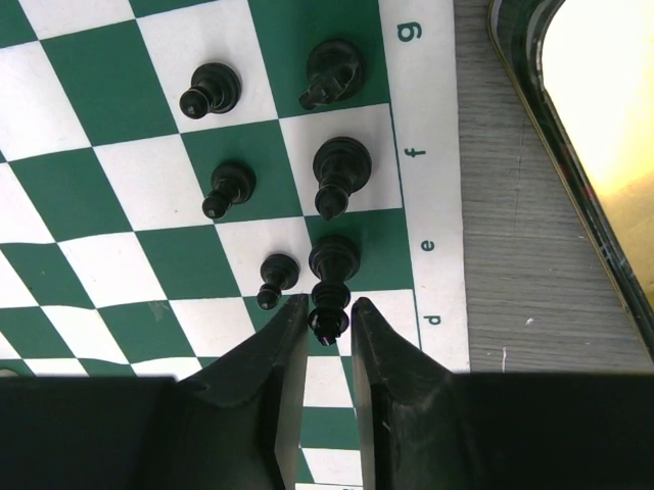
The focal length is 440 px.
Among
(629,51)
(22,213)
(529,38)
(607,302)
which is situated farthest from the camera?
(22,213)

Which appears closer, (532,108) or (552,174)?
(532,108)

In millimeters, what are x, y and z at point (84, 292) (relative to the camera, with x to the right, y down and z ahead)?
(-114, 22, 209)

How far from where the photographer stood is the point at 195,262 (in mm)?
187

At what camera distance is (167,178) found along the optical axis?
166mm

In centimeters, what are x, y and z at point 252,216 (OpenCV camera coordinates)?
(-2.8, -1.1, 17.0)

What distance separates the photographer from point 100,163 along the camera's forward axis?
0.168 m

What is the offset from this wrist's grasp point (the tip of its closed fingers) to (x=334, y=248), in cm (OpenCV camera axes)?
(0.3, -1.8, 1.4)

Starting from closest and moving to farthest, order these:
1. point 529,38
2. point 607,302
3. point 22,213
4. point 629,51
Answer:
point 529,38 → point 629,51 → point 607,302 → point 22,213

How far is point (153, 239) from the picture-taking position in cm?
18.4

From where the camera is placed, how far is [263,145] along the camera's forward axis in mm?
152

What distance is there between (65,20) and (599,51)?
0.522ft

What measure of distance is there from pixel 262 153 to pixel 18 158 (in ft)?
0.325

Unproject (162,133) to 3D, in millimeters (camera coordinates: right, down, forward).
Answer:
(-57, -39, 156)

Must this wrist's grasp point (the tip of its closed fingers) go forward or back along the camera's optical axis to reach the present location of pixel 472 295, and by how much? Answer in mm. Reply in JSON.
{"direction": "forward", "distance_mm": 24}

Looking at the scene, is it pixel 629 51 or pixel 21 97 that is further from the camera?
pixel 21 97

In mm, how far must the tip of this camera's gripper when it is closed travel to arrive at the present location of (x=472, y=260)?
58

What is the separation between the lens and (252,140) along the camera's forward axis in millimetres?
152

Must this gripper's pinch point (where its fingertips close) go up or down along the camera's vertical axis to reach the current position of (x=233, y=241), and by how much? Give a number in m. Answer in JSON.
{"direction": "up", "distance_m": 0.021}

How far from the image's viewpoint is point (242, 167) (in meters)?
0.157

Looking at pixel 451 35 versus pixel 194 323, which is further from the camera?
pixel 194 323

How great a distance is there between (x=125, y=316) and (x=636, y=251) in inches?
8.48

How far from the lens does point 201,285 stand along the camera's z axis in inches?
7.62

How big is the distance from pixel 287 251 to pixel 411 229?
0.049m

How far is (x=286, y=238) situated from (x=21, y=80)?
0.351 feet

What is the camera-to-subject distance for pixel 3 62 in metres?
0.152

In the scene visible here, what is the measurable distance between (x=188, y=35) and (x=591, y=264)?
0.157 meters
